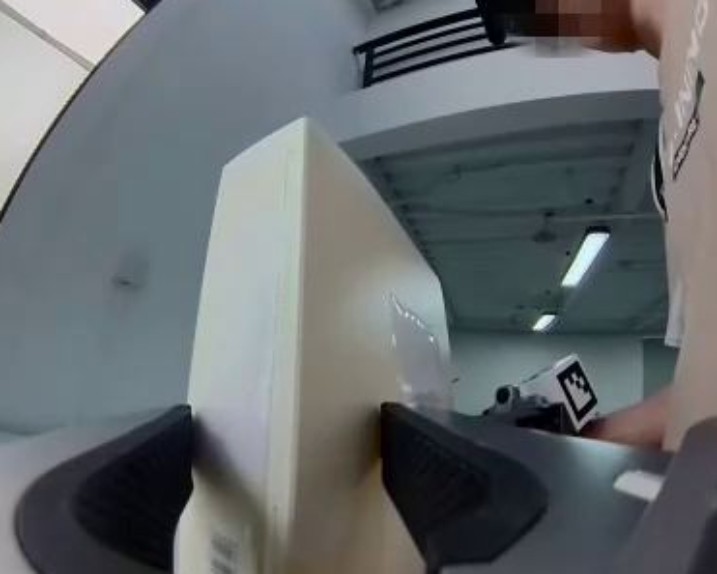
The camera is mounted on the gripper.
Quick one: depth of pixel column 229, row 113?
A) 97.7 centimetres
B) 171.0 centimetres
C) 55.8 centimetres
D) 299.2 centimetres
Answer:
A
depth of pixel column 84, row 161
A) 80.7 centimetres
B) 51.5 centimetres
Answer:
B
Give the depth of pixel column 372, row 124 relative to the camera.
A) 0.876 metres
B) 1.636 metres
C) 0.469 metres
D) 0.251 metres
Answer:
B
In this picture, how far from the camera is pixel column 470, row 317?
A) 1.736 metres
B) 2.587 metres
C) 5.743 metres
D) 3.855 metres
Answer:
C
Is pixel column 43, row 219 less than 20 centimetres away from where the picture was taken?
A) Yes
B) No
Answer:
B
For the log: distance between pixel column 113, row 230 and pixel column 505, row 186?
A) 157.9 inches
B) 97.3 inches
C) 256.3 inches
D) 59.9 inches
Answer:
B
